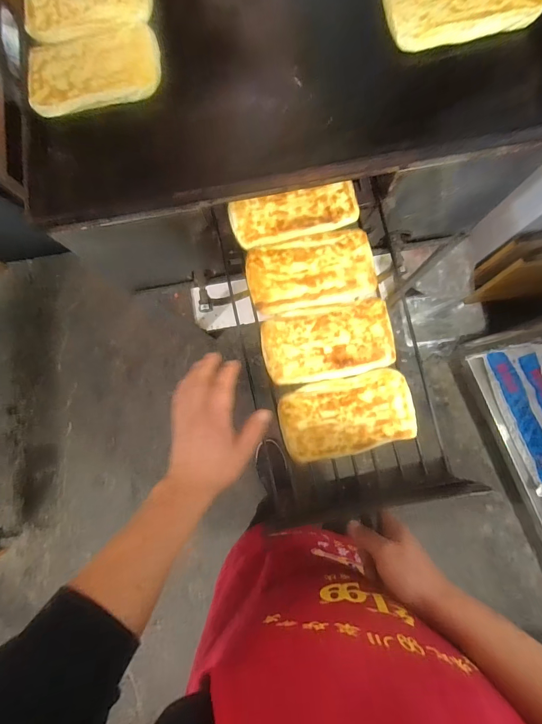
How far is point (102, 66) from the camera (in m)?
0.458
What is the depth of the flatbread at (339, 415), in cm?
46.2
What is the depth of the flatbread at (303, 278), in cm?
48.0
